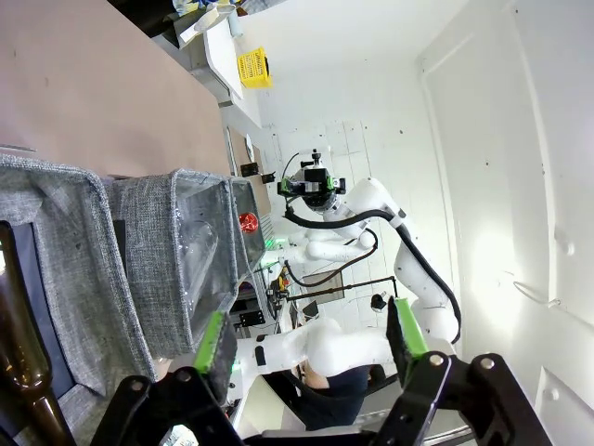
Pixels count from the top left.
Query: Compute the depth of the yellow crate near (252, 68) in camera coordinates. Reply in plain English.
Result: Depth: 203.8 centimeters.
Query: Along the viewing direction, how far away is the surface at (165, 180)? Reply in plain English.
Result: Estimated at 32.6 centimeters.
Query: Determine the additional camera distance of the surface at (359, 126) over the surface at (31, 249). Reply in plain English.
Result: Looks like 306.1 centimeters.
